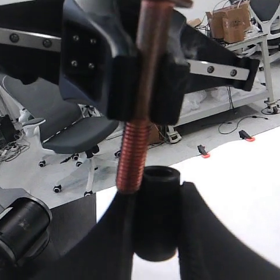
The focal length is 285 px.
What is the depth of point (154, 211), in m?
0.106
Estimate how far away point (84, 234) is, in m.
0.584
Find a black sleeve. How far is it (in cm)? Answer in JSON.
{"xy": [157, 217], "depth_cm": 10.6}
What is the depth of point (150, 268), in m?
0.460
